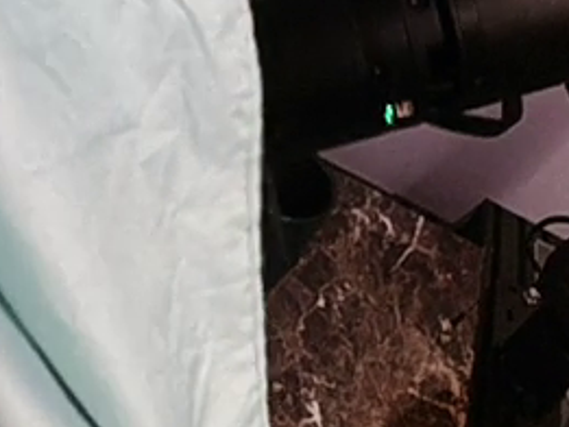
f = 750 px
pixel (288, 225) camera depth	45.7 cm
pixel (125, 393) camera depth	7.5 cm
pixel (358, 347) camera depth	52.3 cm
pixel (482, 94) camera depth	18.3 cm
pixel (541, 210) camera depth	73.1 cm
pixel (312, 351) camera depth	50.3 cm
